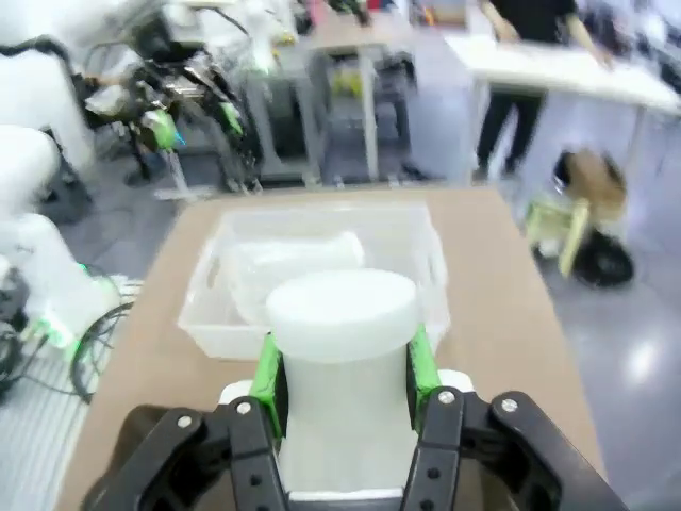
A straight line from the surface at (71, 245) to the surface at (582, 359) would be 2.96 m long.
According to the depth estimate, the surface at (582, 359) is 1.29 m from the camera.
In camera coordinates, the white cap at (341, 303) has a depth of 0.12 m.
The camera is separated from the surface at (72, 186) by 2.36 m.
